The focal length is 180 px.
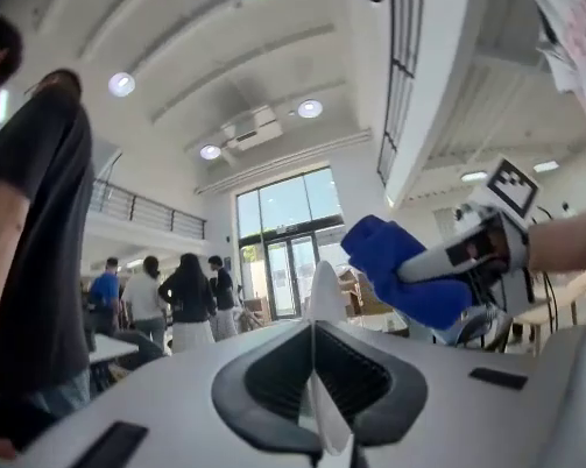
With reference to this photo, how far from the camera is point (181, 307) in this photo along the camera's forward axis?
1.61 m

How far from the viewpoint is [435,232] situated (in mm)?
3663

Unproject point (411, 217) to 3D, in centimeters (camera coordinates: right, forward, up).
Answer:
(304.4, 393.3, 45.5)

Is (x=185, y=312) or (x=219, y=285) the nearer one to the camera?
(x=185, y=312)

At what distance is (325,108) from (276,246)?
14.497ft

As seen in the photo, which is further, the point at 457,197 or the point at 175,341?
the point at 457,197

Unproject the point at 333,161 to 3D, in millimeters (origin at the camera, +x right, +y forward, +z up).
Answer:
(1187, 4954, 2190)

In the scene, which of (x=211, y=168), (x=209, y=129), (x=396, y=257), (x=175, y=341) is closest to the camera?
(x=396, y=257)

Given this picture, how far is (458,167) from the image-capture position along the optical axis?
88.25 inches

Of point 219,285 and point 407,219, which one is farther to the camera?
point 407,219

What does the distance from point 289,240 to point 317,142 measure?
304.3 cm

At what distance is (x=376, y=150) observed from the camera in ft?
14.82

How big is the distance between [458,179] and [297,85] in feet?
15.15

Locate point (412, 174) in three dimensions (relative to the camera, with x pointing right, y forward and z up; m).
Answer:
(1.832, 2.287, 0.950)

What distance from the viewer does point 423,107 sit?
134.7cm

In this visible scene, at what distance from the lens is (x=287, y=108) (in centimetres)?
454.5

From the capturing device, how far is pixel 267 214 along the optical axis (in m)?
5.60

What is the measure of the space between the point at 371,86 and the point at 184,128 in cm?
524.2

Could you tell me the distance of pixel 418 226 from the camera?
3.83 m

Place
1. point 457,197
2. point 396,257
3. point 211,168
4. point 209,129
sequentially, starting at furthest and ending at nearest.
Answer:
point 211,168, point 209,129, point 457,197, point 396,257

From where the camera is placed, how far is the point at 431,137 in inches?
60.20

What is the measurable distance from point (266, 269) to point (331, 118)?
202.36 inches

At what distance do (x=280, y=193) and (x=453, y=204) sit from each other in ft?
16.82
